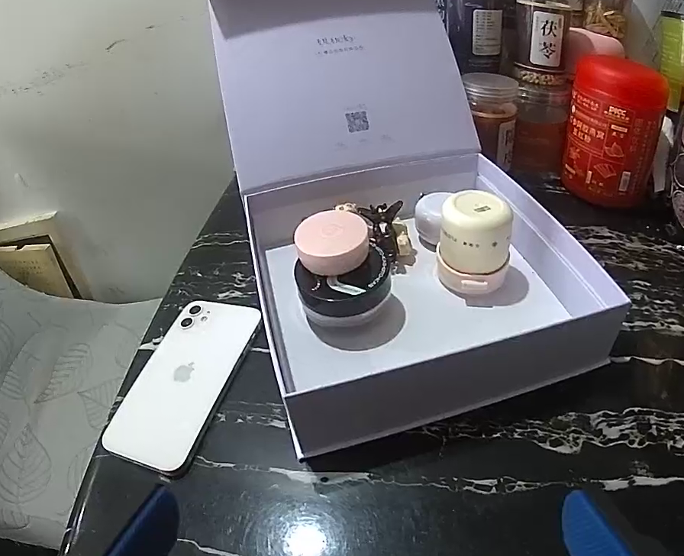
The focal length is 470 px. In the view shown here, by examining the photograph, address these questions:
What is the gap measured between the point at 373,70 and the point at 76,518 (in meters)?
0.432

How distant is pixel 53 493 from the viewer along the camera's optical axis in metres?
0.530

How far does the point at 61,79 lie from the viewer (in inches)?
24.21

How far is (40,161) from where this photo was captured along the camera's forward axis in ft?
2.338

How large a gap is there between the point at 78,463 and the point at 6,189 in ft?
1.846

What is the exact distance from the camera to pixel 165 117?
2.144ft

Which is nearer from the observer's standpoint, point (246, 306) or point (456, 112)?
point (246, 306)

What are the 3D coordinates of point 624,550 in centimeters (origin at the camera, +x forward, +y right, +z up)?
(6.8, 5.6, -5.2)

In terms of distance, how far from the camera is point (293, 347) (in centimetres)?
32.8

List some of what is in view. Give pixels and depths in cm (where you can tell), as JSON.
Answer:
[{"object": "white phone", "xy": [182, 386], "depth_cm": 30.5}, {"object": "small grey pot", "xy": [433, 217]}, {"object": "pale gift box", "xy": [450, 344]}, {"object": "pink cap", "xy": [332, 240], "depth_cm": 31.1}]

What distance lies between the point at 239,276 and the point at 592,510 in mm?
354

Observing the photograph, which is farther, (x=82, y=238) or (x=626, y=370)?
(x=82, y=238)

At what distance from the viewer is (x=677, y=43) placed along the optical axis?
39.4 centimetres

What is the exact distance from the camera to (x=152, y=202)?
753mm

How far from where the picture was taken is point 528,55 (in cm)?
42.7

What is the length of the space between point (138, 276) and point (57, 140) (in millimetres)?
316

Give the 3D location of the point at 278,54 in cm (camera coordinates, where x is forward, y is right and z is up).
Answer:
(40.1, -6.1, 21.0)

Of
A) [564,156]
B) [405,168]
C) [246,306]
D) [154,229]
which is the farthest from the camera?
[154,229]
